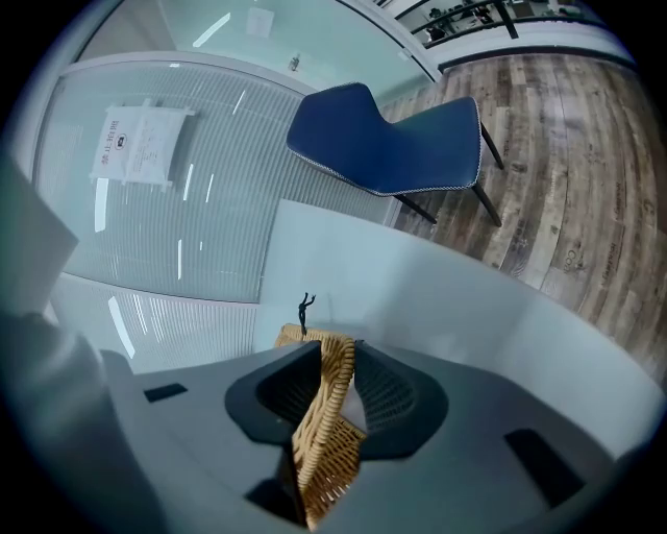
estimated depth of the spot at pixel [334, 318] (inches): 7.7
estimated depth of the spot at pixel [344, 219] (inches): 8.0
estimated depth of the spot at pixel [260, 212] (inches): 25.7
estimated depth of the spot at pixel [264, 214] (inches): 26.1
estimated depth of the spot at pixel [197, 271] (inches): 24.0
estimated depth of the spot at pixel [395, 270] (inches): 5.1
